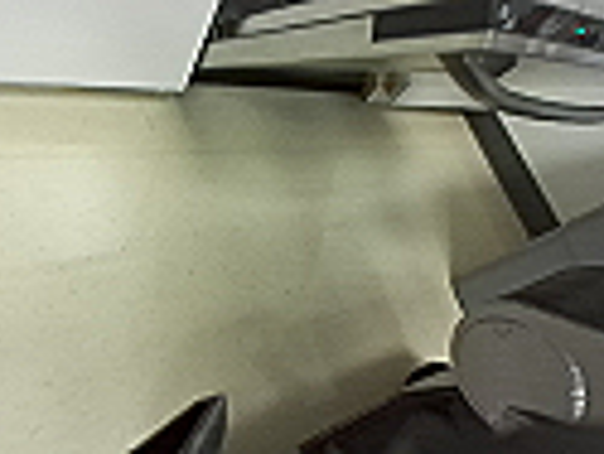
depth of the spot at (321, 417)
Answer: Maybe 878 mm.
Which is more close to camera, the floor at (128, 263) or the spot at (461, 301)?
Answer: That would be the floor at (128, 263).
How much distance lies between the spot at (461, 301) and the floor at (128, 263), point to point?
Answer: About 863 mm apart.
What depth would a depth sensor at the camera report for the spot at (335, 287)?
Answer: The depth is 1036 mm.
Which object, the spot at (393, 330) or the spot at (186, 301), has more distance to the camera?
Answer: The spot at (393, 330) sits farther back.
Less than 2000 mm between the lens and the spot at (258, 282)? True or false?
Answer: True.
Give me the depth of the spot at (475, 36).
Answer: About 441 mm from the camera.
